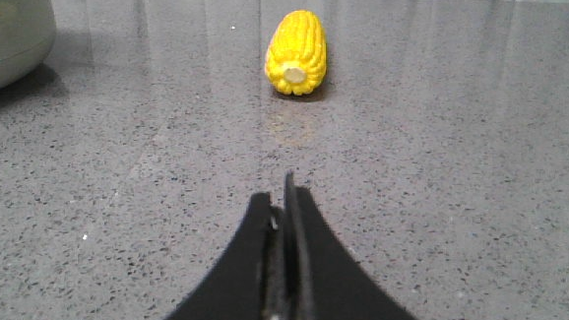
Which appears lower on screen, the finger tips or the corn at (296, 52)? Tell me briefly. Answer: In the camera image, the finger tips appear lower than the corn at (296, 52).
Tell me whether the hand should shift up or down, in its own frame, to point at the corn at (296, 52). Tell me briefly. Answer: The gripper should go down.
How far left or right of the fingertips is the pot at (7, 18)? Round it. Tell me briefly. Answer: Estimate: 20cm left.
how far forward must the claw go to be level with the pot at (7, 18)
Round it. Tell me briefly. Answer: 26cm along the approach axis.
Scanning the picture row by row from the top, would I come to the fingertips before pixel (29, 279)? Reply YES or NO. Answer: YES.
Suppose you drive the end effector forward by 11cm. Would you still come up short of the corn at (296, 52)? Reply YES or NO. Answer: YES
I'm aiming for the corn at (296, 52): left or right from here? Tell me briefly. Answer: The corn at (296, 52)? right.
